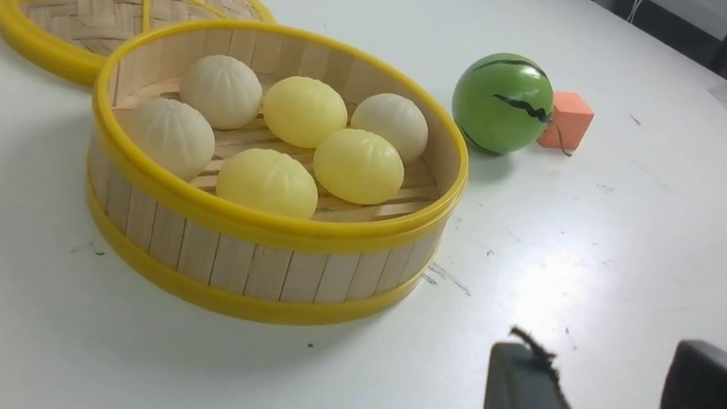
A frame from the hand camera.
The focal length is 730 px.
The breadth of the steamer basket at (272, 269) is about 7.5in.
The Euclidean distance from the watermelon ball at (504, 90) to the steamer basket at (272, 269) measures 10.4in.
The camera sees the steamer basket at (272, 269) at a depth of 14.3in.
